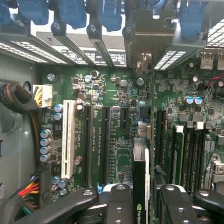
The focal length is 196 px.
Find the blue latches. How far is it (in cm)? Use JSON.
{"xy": [108, 10], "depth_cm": 9.5}
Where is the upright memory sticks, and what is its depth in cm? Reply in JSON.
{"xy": [179, 154], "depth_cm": 21.3}
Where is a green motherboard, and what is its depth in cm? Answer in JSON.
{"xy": [123, 104], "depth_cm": 22.2}
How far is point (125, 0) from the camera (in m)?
0.10
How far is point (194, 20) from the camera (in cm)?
9.7
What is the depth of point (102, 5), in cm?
9.3
